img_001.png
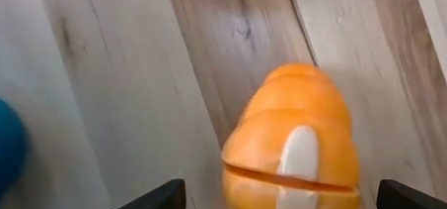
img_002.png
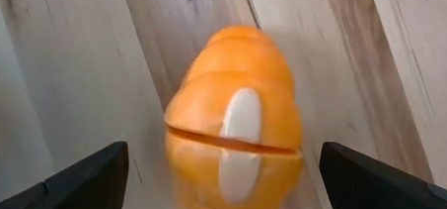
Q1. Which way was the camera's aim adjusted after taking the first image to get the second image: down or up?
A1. Down

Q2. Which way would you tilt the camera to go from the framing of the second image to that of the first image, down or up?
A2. Up

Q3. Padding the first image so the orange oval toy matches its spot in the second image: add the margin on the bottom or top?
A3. Bottom

